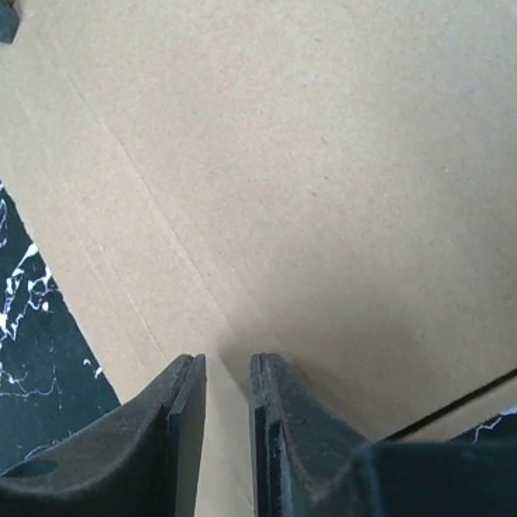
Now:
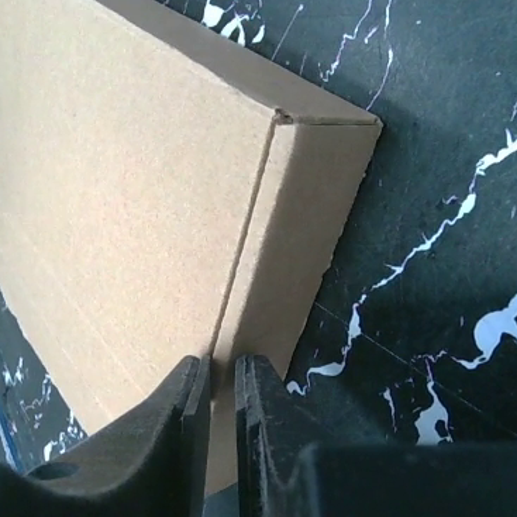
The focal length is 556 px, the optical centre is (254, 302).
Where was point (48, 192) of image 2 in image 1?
[73, 32]
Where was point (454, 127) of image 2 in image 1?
out of view
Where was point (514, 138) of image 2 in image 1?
out of view
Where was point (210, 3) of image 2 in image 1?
out of view
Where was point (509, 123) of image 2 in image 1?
out of view
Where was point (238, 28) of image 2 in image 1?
out of view
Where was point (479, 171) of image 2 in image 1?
out of view
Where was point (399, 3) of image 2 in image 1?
out of view
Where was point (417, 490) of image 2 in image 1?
on the gripper
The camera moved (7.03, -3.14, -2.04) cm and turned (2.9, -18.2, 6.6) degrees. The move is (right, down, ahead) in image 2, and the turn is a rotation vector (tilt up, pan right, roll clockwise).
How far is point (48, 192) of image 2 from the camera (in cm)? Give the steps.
Match in image 1: (73, 32)
Lens distortion: small
With the camera's turn undone = (73, 32) rotated by (-2.9, 18.2, -6.6) degrees = (232, 91)
Disparity in x = 232 - 48 = 184 px
Pixels from centre = 232 - 254 = -22 px
Depth = (focal length * move right - pixels from centre * move ahead) / disparity = (556 * 7.03 - (-22) * (-2.04)) / 184 = (3908.68 - 44.88) / 184 = 3863.8 / 184 = 21.0 cm
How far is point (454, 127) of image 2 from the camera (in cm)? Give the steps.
Match in image 1: out of view, so can't triangulate
Depth by eye ~ 11.7 cm
